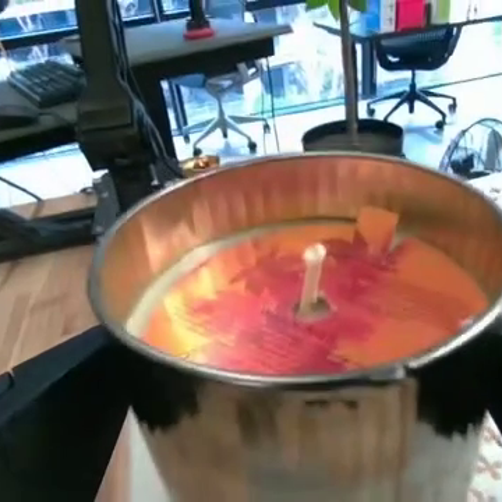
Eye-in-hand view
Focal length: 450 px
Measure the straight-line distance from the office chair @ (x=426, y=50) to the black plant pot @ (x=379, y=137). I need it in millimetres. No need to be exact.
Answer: 2764 millimetres
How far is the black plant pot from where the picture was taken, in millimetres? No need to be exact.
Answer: 526 millimetres
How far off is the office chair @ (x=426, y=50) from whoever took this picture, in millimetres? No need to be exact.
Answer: 2884 millimetres
